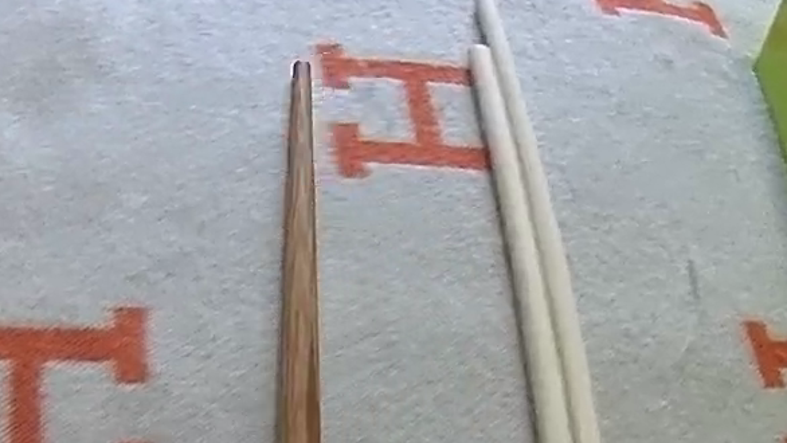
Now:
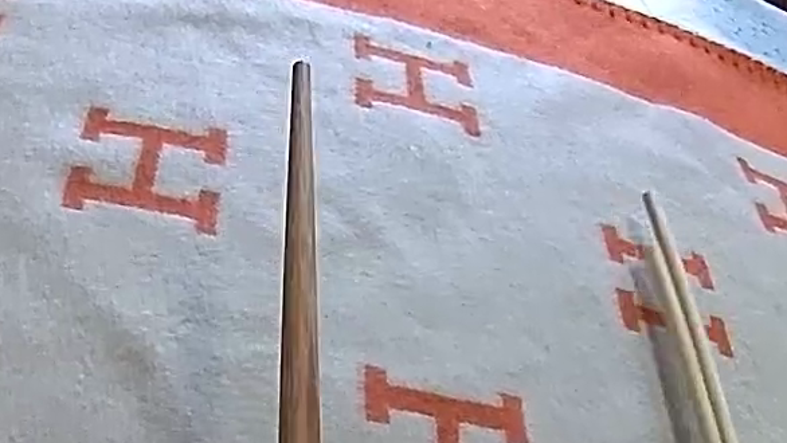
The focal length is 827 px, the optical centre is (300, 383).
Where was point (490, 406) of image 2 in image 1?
[94, 329]
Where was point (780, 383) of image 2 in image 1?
[623, 214]
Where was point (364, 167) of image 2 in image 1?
out of view
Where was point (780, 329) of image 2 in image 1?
[623, 138]
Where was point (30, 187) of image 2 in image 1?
out of view
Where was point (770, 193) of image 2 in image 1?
out of view
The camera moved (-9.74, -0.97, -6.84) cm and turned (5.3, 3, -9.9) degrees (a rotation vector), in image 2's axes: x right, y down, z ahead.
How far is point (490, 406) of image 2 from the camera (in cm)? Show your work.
In image 1: (94, 329)
Lens distortion: small
Corrected for the turn = (94, 329) rotated by (-5.3, -3, 9.9) degrees = (54, 366)
Parallax in x = 54 - 490 = -436 px
Pixels from centre = 54 - 300 = -246 px
Depth = (focal length * move right - pixels from centre * move ahead) / parallax = (827 * (-9.74) - (-246) * (-6.84)) / (-436) = (-8054.98 - 1682.64) / (-436) = -9737.62 / (-436) = 22.3 cm
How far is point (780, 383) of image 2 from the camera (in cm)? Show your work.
In image 1: (623, 214)
Lens distortion: too large to triangulate
Depth by eye ~ 25.2 cm
